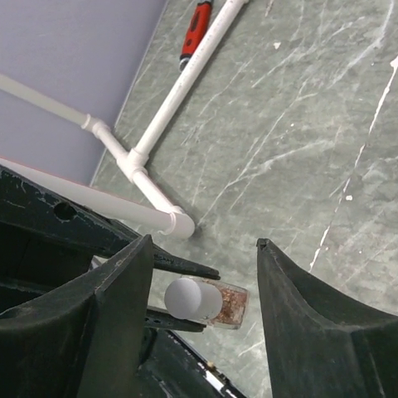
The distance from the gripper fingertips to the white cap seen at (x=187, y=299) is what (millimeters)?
28 mm
